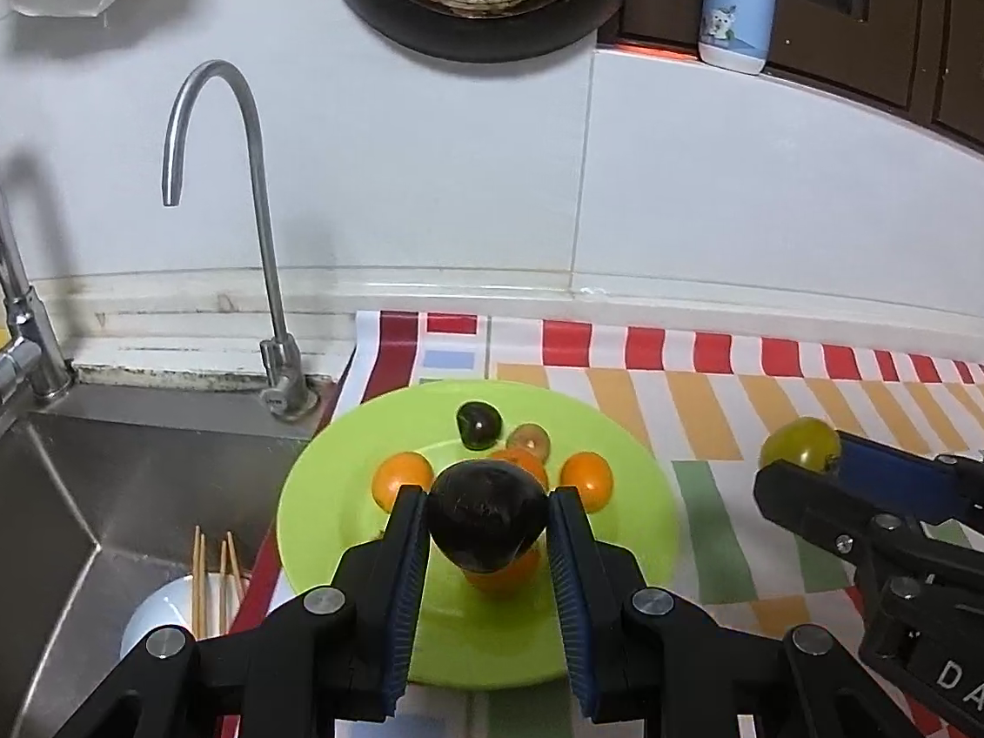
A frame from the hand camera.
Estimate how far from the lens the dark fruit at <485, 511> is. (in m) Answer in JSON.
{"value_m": 0.111}
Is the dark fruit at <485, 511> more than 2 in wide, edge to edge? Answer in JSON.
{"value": false}
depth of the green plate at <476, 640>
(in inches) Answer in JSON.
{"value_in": 8.8}
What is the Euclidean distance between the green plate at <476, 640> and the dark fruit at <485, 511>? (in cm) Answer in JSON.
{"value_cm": 14.6}
